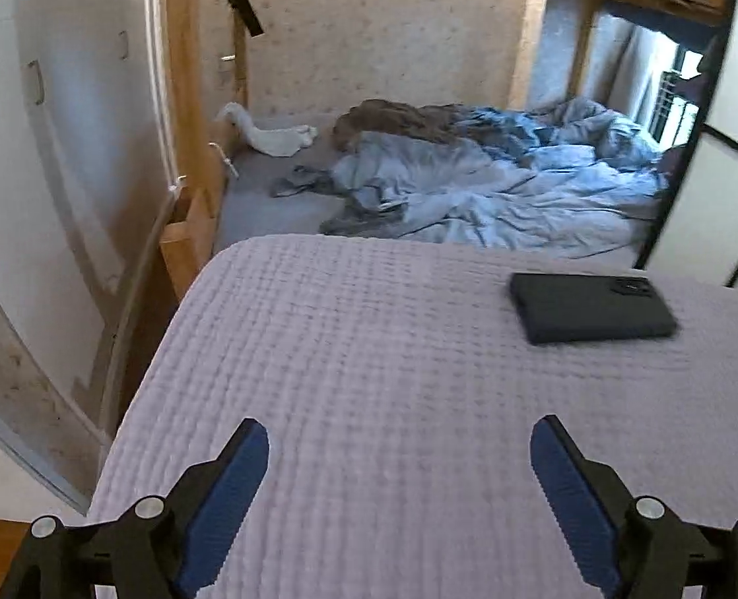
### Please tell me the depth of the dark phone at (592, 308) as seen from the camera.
about 28.0 cm

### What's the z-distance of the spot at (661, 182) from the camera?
about 125.1 cm

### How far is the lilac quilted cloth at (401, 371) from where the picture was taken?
about 25.0 cm

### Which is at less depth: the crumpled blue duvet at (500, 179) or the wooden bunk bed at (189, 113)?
the wooden bunk bed

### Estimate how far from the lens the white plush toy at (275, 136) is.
about 150.4 cm

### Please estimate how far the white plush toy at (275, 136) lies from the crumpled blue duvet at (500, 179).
about 88.4 cm

